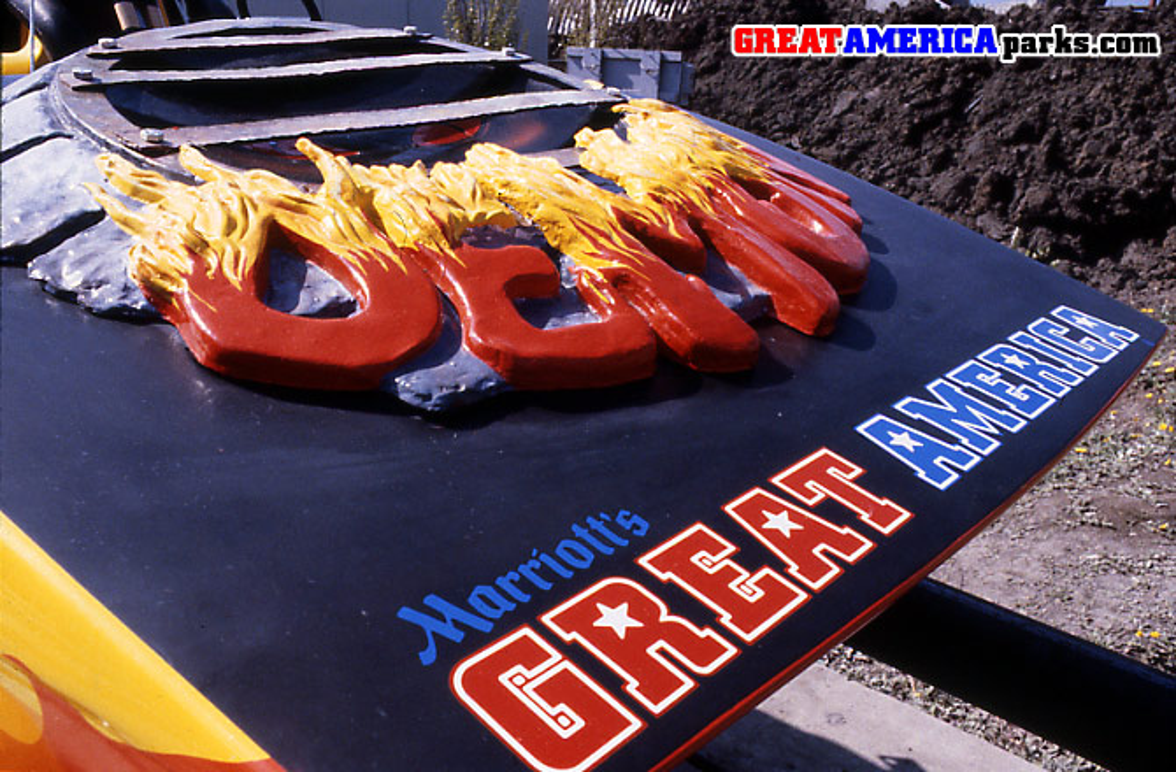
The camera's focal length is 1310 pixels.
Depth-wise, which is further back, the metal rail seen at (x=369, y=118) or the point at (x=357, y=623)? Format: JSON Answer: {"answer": "metal rail seen at (x=369, y=118)"}
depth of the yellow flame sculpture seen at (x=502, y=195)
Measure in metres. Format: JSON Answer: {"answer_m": 1.43}
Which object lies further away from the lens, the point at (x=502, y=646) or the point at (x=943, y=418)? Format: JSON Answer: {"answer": "point at (x=943, y=418)"}
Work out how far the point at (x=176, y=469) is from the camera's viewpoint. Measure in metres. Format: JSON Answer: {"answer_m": 1.09}
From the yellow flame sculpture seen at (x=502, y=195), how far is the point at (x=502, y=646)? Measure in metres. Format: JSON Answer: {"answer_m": 0.58}
